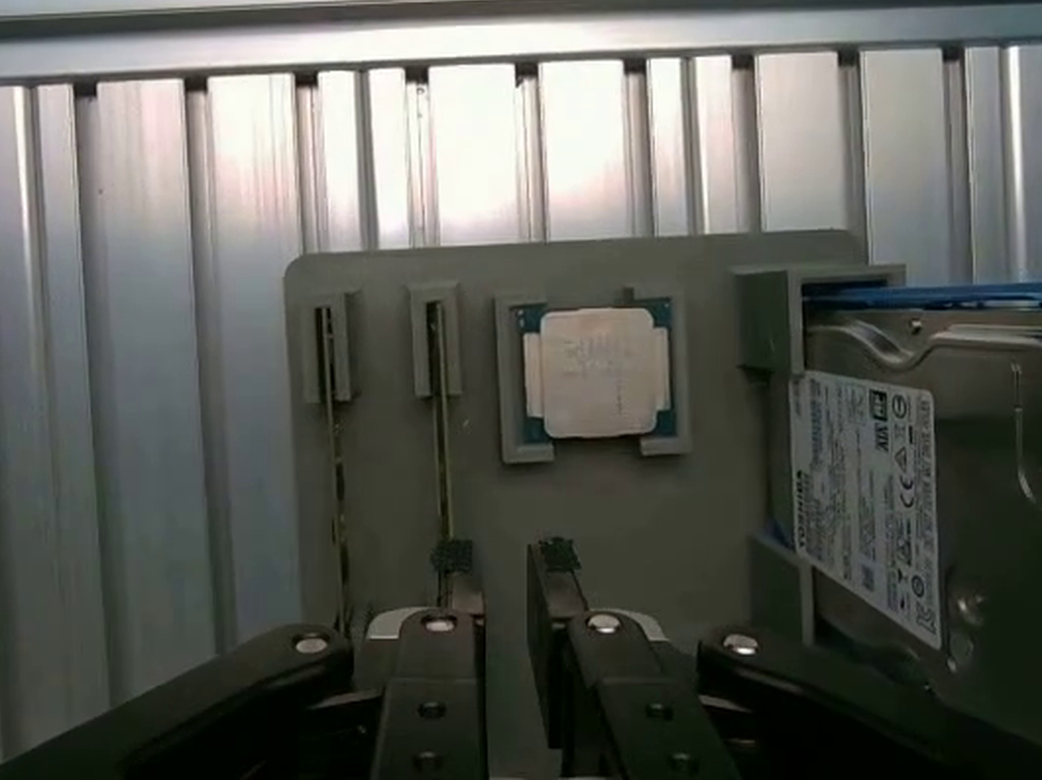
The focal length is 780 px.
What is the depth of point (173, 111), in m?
0.277
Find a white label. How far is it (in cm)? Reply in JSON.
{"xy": [864, 450], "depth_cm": 20.8}
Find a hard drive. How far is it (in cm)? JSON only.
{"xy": [938, 417], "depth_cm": 17.7}
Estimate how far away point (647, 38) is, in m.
0.281
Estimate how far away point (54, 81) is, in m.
0.278
